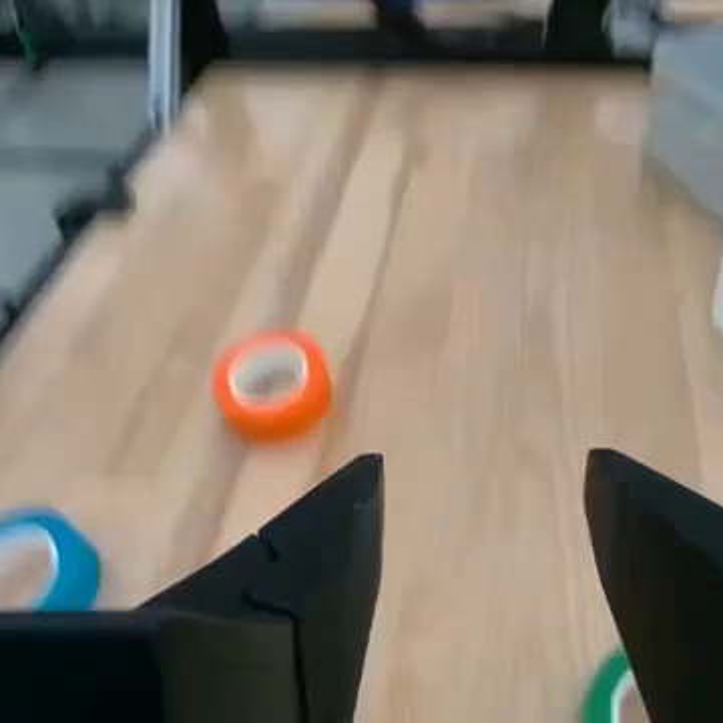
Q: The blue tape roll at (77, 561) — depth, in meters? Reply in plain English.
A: The blue tape roll at (77, 561) appears at a camera distance of 0.292m.
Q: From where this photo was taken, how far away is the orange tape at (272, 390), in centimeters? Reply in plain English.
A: The estimated depth of the orange tape at (272, 390) from the camera is 36.6cm.
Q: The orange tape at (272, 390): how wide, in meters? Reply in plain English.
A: A grasp on the orange tape at (272, 390) requires a jaw opening of about 0.060m.
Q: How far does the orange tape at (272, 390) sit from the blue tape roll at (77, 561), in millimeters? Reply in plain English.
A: The direct distance between the blue tape roll at (77, 561) and the orange tape at (272, 390) works out to 128mm.
